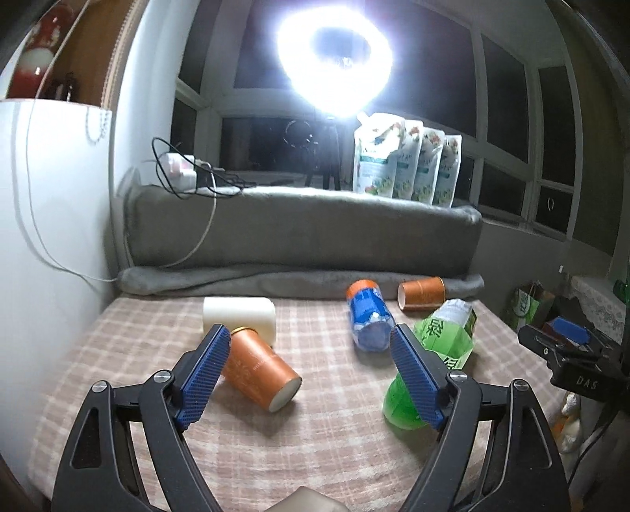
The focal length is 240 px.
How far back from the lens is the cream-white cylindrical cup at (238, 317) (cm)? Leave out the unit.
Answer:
29.2
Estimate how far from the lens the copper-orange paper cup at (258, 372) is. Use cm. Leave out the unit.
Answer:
21.8
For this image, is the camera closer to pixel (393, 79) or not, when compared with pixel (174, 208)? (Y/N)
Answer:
N
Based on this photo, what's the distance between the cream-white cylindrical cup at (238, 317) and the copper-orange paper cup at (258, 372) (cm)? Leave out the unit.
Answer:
9.3
